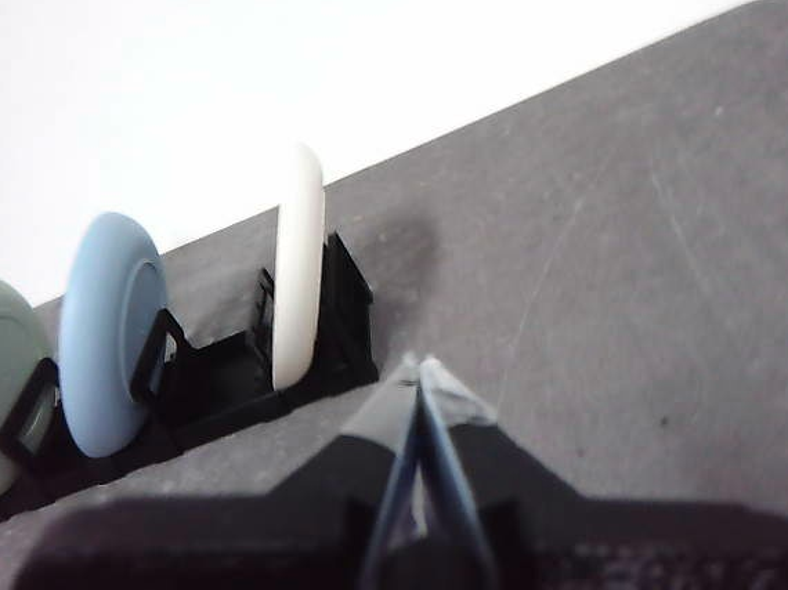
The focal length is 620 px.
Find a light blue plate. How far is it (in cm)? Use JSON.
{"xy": [115, 293], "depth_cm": 45.2}
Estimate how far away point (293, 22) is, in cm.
74.2
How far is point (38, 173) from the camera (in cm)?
80.6
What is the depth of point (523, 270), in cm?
53.2
